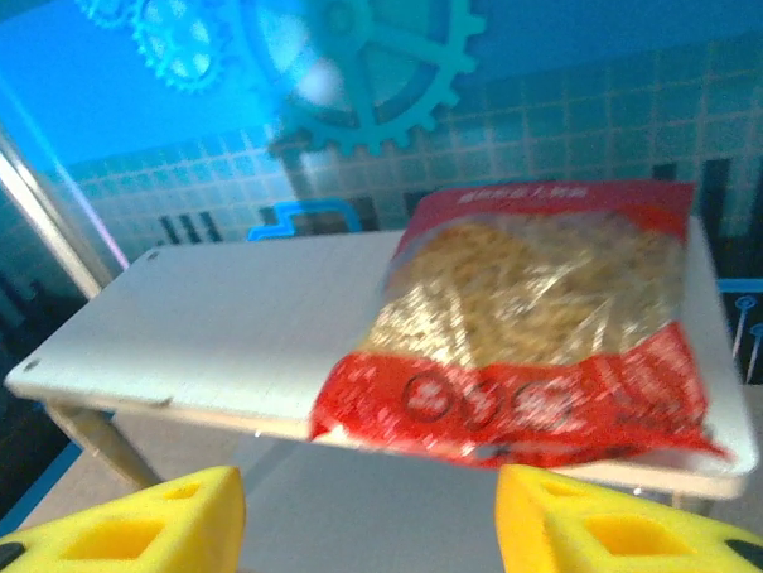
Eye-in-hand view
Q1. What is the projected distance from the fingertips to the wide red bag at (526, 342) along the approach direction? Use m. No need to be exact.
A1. About 0.12 m.

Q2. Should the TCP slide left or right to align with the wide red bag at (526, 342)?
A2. Right, no doubt.

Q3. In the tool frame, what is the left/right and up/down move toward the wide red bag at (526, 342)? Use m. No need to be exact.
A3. Move the gripper 0.07 m right and 0.04 m down.

